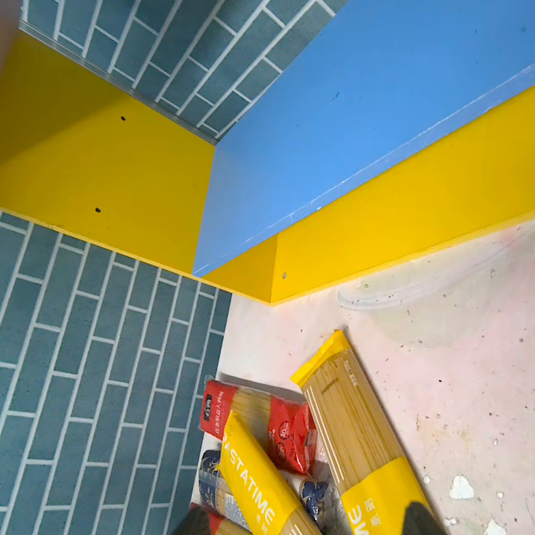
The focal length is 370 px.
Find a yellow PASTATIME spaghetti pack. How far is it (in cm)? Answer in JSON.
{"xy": [377, 483], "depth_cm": 35.1}
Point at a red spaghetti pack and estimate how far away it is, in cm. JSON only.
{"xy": [277, 419], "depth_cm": 47.8}
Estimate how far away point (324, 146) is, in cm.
33.7
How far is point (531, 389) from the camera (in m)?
0.292
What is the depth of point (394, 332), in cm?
40.7
